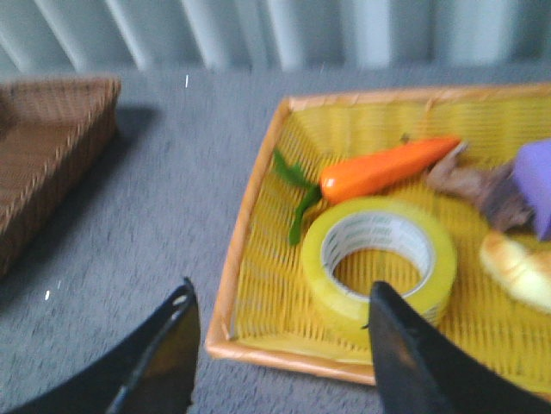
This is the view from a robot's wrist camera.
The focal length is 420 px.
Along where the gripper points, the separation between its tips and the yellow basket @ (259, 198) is 251mm.
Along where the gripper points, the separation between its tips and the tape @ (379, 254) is 232mm.
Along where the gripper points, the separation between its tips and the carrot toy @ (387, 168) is 276mm.
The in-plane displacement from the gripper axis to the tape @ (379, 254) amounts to 91mm to the right and 106mm down.
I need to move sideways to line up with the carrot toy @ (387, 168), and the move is 104mm to the right.
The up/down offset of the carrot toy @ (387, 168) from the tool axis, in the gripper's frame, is 41mm down.
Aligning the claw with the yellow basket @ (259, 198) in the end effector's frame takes 14mm to the left and 61mm down.
